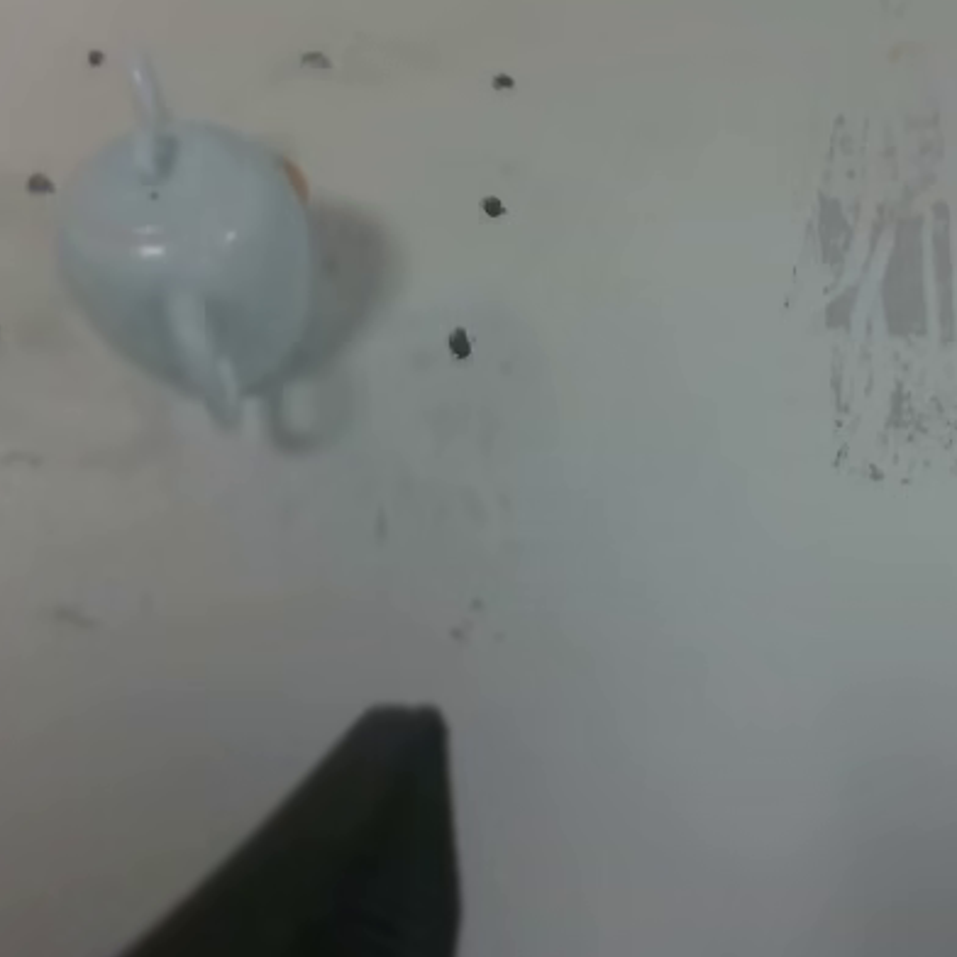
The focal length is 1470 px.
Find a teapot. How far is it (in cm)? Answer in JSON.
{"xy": [189, 264], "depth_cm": 41.0}
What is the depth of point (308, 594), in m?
0.422
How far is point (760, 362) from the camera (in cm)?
46.8
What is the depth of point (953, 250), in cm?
49.5
